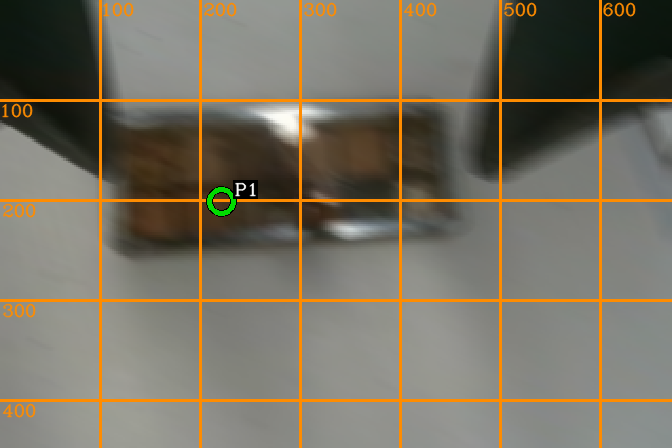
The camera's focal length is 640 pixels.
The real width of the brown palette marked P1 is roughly 50 millimeters.
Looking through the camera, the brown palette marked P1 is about 232 millimeters away.
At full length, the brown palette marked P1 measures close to 129 millimeters.
